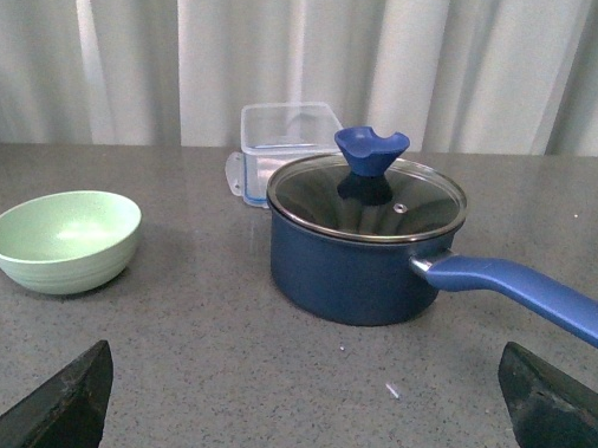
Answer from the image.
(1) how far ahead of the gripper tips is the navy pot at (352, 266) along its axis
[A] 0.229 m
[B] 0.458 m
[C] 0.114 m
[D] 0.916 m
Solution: A
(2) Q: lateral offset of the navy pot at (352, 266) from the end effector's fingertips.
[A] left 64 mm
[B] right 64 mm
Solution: B
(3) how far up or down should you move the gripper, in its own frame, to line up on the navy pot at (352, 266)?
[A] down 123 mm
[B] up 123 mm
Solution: A
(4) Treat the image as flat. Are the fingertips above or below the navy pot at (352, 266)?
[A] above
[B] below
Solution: B
